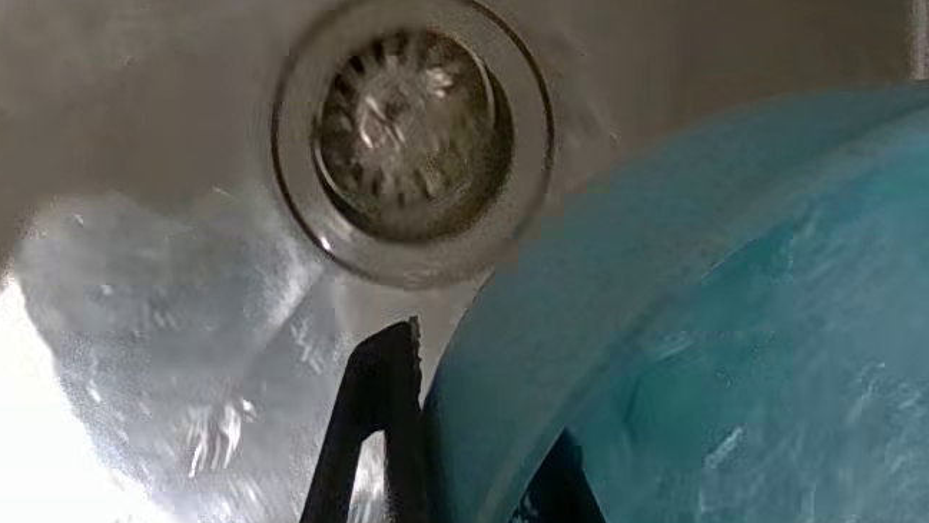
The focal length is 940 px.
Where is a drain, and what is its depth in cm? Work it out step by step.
Position in the image: (414, 118)
Endpoints: (274, 138), (550, 138)
Span in pixels = 550 - 274 = 276 px
Actual span: about 11.2 cm
Depth = focal length * actual span / span in pixels = 940 * 11.2 / 276 = 38.1 cm
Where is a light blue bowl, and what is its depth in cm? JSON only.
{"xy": [872, 328], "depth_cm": 15.1}
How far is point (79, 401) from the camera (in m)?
0.352
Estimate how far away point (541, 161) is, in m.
0.379
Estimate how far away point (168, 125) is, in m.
0.348
